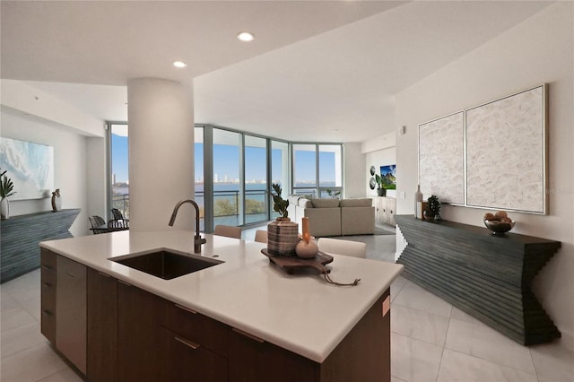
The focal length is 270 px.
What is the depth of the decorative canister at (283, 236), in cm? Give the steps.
Endpoints: (283, 217), (283, 255)
Physical size ≈ 21.0 cm
Size in the image = 255 − 217 = 38 px
Depth = focal length × physical size / size in the image = 270 × 21.0 / 38 = 149.2 cm
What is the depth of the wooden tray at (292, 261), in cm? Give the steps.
Endpoints: (261, 252), (333, 257)
Physical size ≈ 37.0 cm
Size in the image = √((333 − 261)² + (257 − 252)²) = 72 px
Depth = focal length × physical size / size in the image = 270 × 37.0 / 72 = 138.8 cm
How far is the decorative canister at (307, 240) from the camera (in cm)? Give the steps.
Endpoints: (308, 217), (299, 257)
Physical size ≈ 21.6 cm
Size in the image = √((308 − 299)² + (257 − 217)²) = 41 px
Depth = focal length × physical size / size in the image = 270 × 21.6 / 41 = 142.2 cm
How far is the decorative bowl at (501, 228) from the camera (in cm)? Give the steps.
Endpoints: (484, 223), (514, 225)
Physical size ≈ 27.6 cm
Size in the image = √((514 − 484)² + (225 − 223)²) = 30 px
Depth = focal length × physical size / size in the image = 270 × 27.6 / 30 = 248.4 cm
